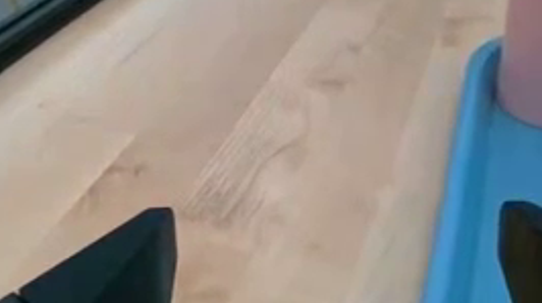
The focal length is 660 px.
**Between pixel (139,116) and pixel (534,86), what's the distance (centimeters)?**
24cm

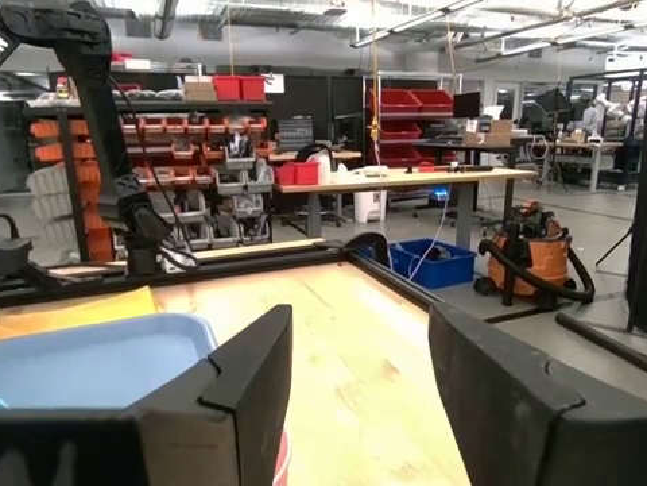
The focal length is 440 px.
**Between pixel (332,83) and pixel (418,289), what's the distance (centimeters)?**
457cm

